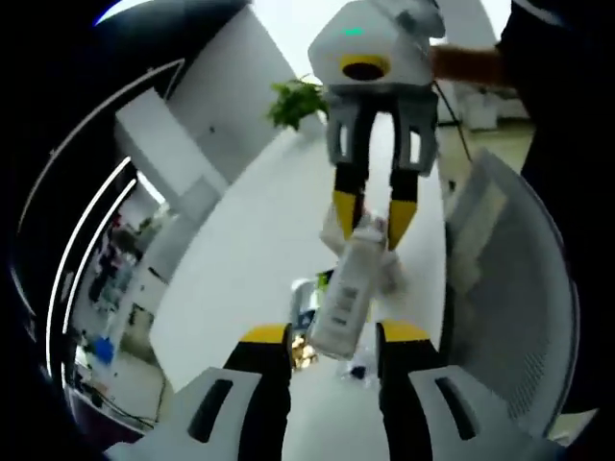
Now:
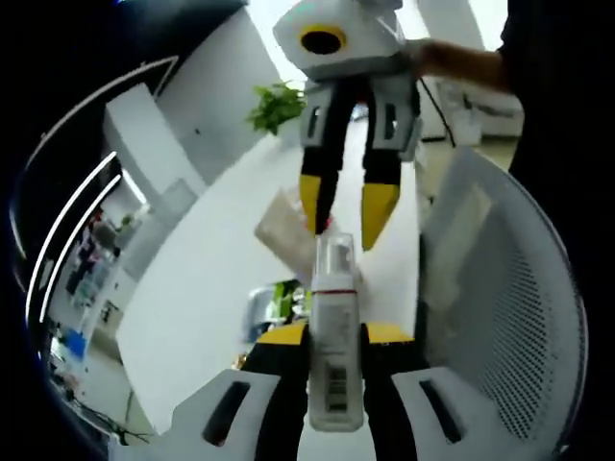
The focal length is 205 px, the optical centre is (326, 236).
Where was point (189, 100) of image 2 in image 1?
[201, 100]
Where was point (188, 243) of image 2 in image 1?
[220, 240]
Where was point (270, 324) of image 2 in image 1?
[314, 312]
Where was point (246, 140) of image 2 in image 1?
[264, 135]
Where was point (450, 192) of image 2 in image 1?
[471, 188]
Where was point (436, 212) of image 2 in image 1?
[459, 205]
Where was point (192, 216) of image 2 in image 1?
[219, 214]
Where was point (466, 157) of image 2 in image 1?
[483, 160]
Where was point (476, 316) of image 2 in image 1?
[495, 298]
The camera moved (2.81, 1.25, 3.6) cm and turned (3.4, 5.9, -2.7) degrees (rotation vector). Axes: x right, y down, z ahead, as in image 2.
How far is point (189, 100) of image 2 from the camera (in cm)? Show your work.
Same point in image 1: (201, 100)
Lens distortion: too large to triangulate
Depth by eye ≈ 193.6 cm
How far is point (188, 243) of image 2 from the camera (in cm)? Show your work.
Same point in image 1: (220, 240)
Lens distortion: too large to triangulate
Depth by eye ≈ 67.4 cm
